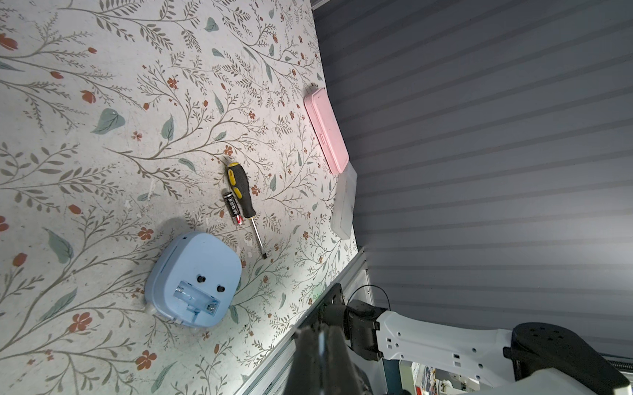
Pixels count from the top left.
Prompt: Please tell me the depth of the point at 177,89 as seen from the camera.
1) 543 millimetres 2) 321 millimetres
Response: 2)

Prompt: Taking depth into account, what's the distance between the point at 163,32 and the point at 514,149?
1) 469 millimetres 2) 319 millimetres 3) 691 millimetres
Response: 3)

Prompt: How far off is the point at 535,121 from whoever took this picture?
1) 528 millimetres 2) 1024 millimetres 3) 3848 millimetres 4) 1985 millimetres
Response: 1)

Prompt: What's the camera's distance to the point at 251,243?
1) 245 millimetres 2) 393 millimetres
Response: 2)

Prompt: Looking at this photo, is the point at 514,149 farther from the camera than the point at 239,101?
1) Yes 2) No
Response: 1)

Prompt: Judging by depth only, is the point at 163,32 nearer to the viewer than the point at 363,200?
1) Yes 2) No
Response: 1)

